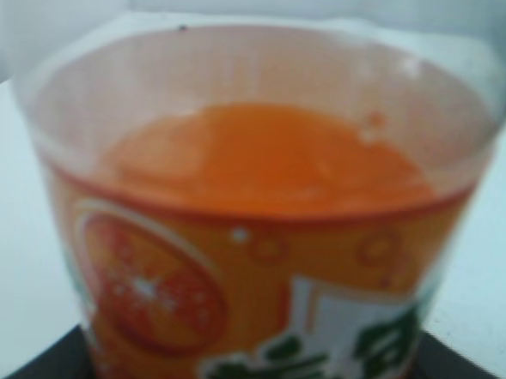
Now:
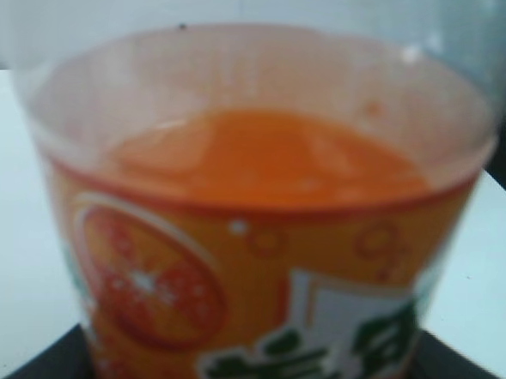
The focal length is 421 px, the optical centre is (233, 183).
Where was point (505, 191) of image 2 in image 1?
out of view
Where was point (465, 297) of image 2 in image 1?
out of view
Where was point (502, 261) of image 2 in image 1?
out of view
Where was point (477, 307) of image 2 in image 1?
out of view
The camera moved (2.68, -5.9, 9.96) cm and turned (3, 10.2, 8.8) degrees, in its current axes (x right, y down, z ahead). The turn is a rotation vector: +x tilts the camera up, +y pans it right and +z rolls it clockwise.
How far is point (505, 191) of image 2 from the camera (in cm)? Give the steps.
Same point in image 1: out of view, so can't triangulate
Depth ≈ 29.4 cm
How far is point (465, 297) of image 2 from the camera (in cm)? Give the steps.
Same point in image 1: out of view, so can't triangulate
Depth ≈ 21.6 cm
